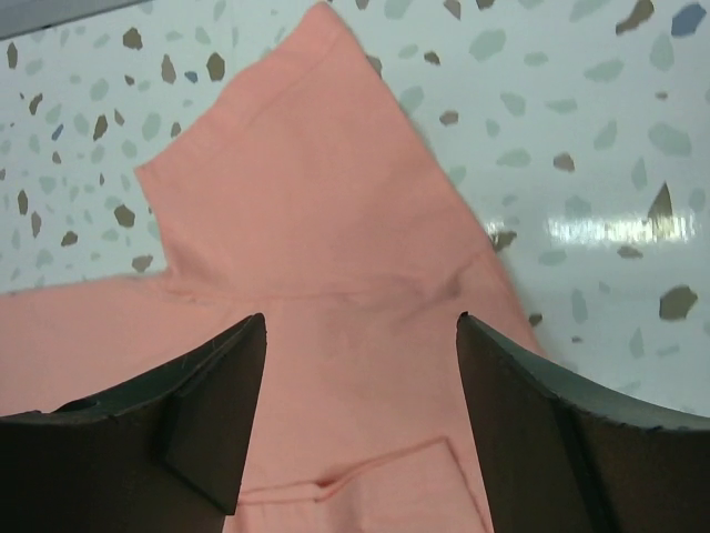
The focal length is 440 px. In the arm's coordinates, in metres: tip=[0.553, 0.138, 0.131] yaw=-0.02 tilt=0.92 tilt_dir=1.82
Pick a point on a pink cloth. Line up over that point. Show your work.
Pink cloth: at (306, 210)
Going straight down, the gripper lands at: (425, 303)
Gap right in the image ≈ -0.074 m
Gap up in the image ≈ 0.058 m
Image right, in the arm's axes = (cos(yaw), sin(yaw)) = (cos(-0.02), sin(-0.02)) = (1.000, -0.020)
Image up, in the arm's axes = (-sin(yaw), cos(yaw)) = (0.020, 1.000)
Move = gap right × image right + gap up × image up = -0.074 × (1.000, -0.020) + 0.058 × (0.020, 1.000) = (-0.073, 0.059) m
Goal = tip + move = (0.553, 0.138) + (-0.073, 0.059) = (0.480, 0.197) m
Distance to move = √((-0.073)² + 0.059²) = 0.094 m
Lined up before the move (within 0.02 m)? 0.094 ≥ 0.02, so no
